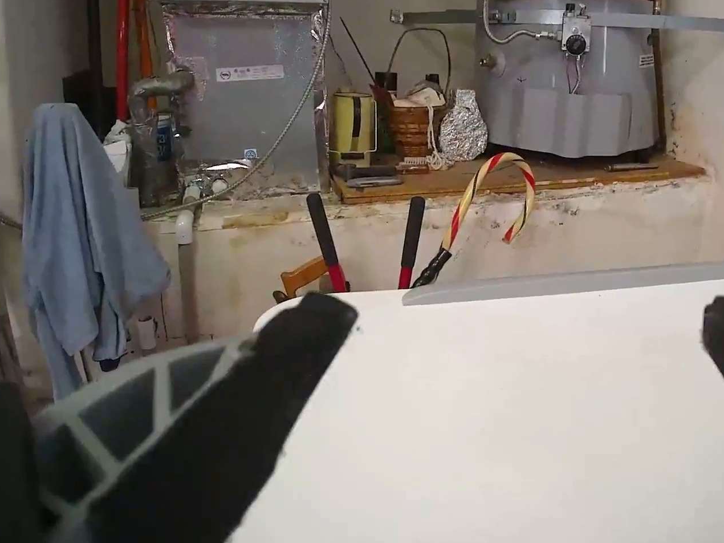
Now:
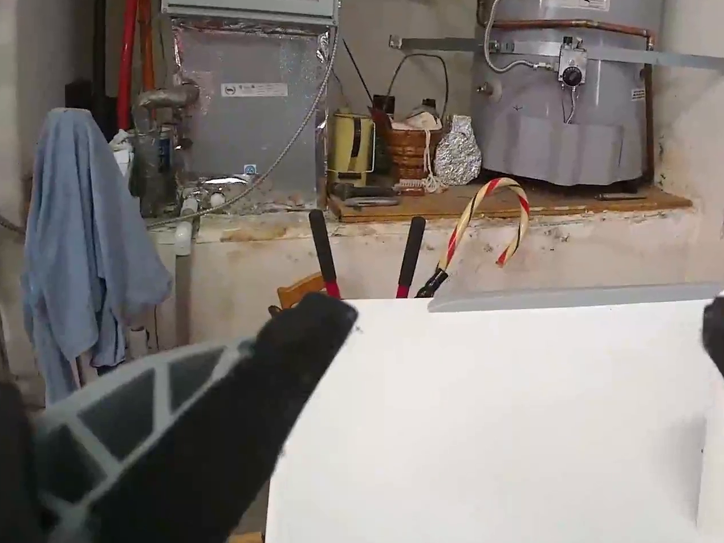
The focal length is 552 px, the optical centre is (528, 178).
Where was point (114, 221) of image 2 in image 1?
[108, 215]
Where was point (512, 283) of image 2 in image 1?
[519, 262]
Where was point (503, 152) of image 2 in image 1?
[509, 125]
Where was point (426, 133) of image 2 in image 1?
[429, 110]
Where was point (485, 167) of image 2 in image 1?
[492, 142]
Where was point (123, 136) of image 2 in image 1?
[120, 126]
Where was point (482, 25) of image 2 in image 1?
out of view
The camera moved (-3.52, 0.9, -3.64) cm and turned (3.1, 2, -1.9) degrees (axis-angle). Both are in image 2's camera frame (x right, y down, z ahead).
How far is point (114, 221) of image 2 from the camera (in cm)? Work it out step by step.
Match in image 1: (108, 215)
Lens distortion: too large to triangulate
Depth by eye ≈ 83.0 cm
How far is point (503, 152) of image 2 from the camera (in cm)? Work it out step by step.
Match in image 1: (509, 125)
Lens distortion: small
With the camera's turn undone = (509, 125) rotated by (-3.1, -2, 1.9) degrees = (491, 154)
Disparity in x = 491 − 503 = -12 px
Pixels from centre = 491 − 528 = -37 px
Depth = (focal length × move right − pixels from centre × move ahead) ÷ disparity = (552 × (-3.52) − (-37) × (-3.64)) ÷ (-12) = (-1943.04 − 134.68) ÷ (-12) = -2077.72 ÷ (-12) = 173.1 cm
